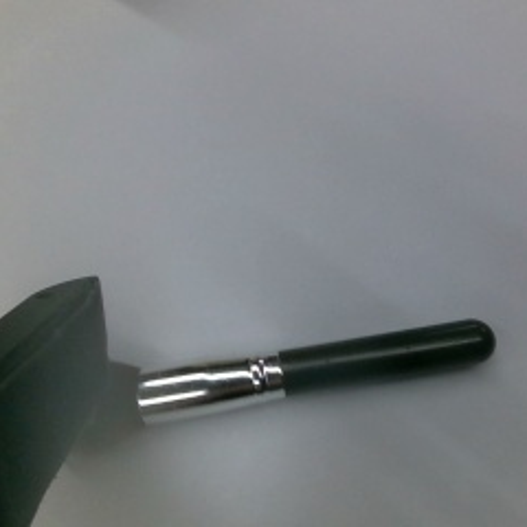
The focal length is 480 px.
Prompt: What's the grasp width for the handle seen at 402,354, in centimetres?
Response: Best guess: 1.6 centimetres.

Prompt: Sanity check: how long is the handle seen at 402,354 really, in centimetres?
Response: It's about 7.6 centimetres long.

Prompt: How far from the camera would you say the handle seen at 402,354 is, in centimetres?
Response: Somewhere near 17.1 centimetres.

